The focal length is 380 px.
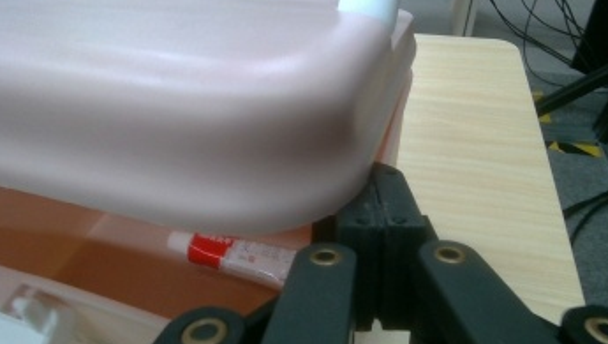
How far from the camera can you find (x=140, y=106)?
0.258ft

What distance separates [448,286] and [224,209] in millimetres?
47

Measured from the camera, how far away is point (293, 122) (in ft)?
0.247

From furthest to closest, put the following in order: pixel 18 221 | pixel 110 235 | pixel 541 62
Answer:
pixel 541 62
pixel 110 235
pixel 18 221

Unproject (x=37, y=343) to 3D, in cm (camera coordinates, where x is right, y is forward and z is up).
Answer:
(-7.9, 12.0, -5.1)

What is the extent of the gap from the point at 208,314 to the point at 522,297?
223 millimetres

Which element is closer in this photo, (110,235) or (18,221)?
(18,221)

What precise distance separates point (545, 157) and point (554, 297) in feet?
0.416

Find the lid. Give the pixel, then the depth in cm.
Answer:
(161,89), 7.8 cm

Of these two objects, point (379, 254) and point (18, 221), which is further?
point (18, 221)

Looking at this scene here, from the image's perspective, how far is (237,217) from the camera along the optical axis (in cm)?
8.4

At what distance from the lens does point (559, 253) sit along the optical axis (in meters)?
0.239

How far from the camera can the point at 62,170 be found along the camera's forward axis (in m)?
0.093

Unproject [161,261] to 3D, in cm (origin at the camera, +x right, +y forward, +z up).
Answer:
(-9.5, 26.3, -6.0)

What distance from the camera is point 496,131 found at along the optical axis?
326 millimetres

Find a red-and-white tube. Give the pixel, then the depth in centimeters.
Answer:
(222, 251), 24.5 centimeters

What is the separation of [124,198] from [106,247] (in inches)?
8.42

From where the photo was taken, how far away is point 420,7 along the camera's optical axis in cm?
194.0

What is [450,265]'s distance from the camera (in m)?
0.068
